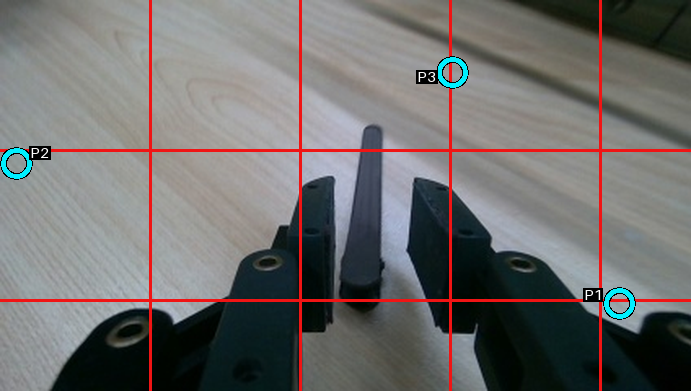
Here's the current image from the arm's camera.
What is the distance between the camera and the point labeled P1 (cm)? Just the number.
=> 10.9
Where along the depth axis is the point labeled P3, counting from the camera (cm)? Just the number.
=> 17.5
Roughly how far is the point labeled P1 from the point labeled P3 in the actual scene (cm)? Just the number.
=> 11.9
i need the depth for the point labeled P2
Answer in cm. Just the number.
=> 15.7
